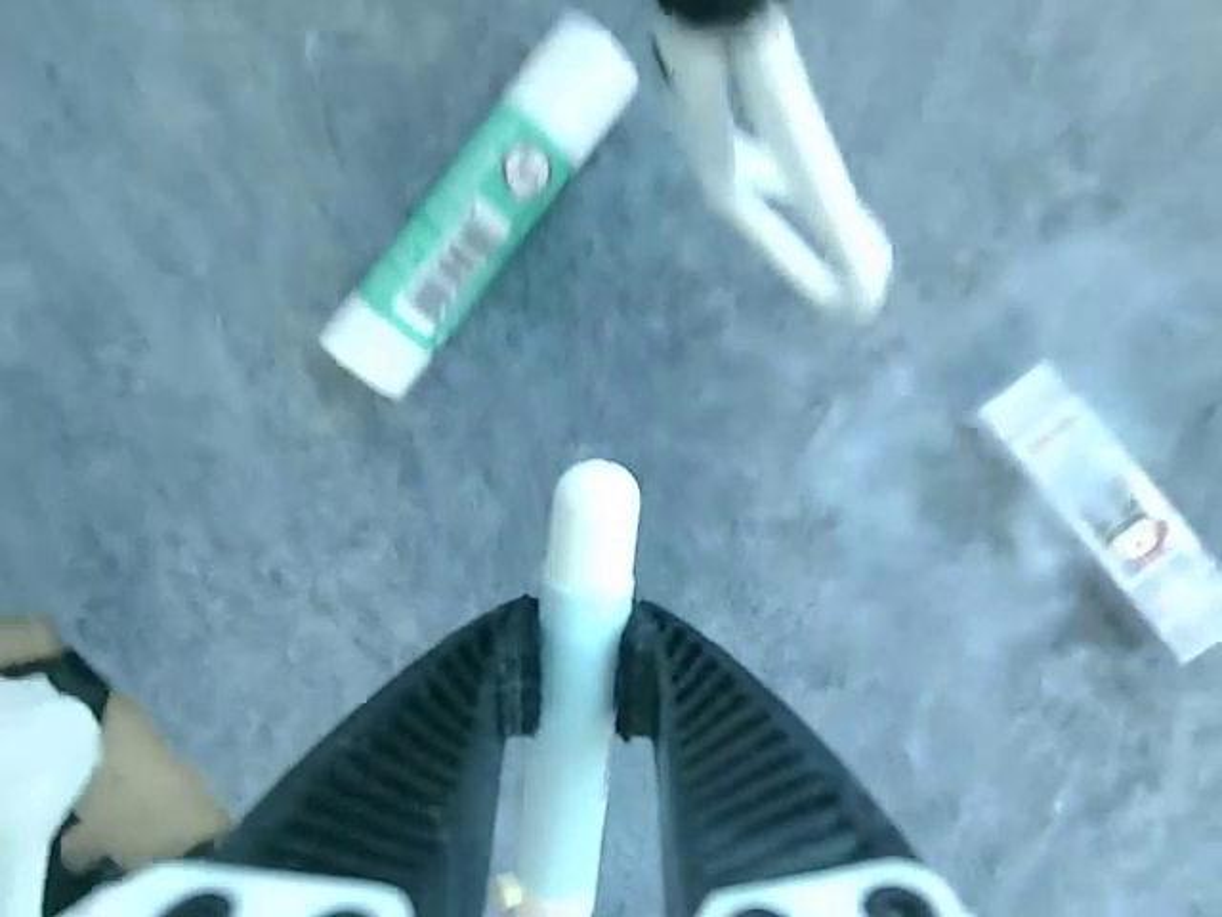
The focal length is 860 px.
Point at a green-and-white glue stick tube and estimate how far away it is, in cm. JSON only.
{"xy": [478, 230], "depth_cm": 17.1}
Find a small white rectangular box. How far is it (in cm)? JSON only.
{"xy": [1108, 507], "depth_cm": 16.1}
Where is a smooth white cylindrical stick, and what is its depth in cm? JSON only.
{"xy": [592, 526], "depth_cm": 11.8}
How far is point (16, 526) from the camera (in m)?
0.195
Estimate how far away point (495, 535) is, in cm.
18.6
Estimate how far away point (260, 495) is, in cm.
19.0
